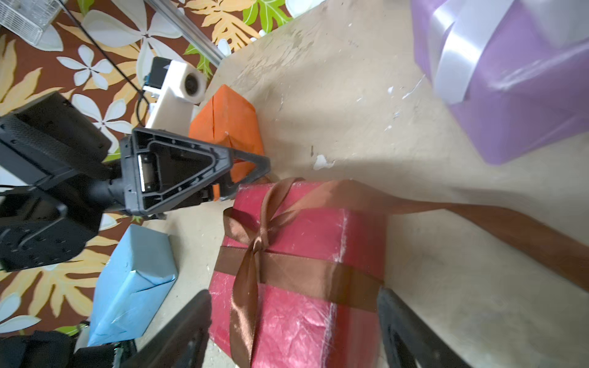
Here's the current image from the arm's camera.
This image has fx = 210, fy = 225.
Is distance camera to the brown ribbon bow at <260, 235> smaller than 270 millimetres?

Yep

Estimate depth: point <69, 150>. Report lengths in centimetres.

About 19 centimetres

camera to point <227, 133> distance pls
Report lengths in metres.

About 0.29 metres

